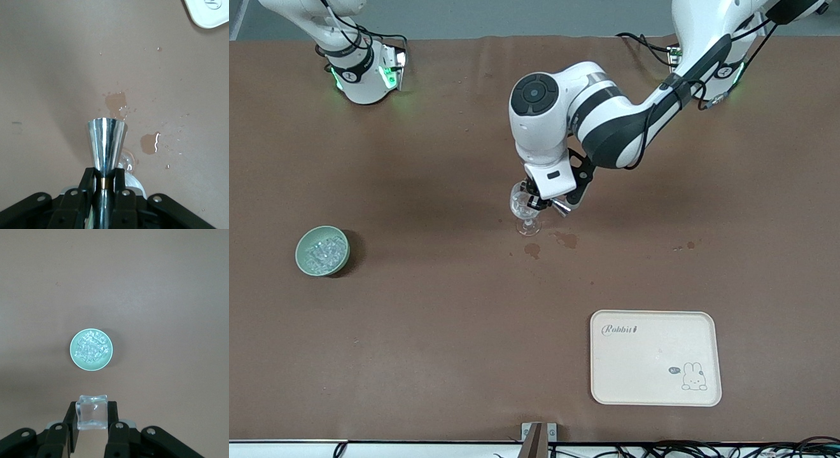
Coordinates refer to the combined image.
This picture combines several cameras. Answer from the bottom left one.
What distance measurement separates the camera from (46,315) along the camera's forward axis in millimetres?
605

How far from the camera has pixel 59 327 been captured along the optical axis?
0.612 metres

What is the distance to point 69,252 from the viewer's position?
0.582m

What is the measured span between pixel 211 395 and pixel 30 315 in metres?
0.686

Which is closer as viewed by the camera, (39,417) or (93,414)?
(93,414)

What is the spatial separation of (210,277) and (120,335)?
0.349 metres

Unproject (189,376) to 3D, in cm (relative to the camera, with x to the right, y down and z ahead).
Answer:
(26.1, 11.4, 65.3)

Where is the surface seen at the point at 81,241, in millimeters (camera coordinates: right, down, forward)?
(-104, -325, 580)

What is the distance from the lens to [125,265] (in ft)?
1.956

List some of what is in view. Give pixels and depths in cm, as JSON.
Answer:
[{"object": "green bowl", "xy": [91, 350], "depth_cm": 59.8}]

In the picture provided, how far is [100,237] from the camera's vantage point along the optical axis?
58.2 cm

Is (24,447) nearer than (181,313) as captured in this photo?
Yes

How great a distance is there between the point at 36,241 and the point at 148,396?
63.5cm

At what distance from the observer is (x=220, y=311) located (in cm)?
62.9

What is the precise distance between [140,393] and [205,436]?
0.976 feet

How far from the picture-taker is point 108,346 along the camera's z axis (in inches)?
23.25

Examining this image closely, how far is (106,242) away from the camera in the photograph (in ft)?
1.917
